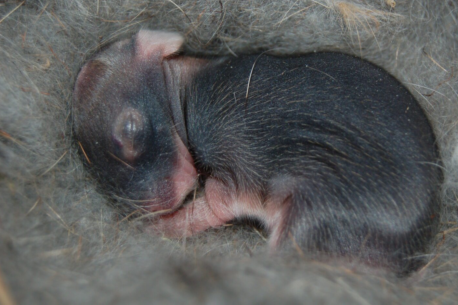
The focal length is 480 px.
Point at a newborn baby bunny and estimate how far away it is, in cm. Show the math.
Location: (263, 148)
Edges: (76, 100), (438, 191)
Apparent span = √((438 - 76)² + (191 - 100)²) = 373 px
Physical span ≈ 7.6 cm
Depth = focal length · physical span / apparent span = 480 · 7.6 / 373 = 9.8 cm
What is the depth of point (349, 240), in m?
0.086
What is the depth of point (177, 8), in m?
0.109
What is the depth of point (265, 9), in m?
0.109
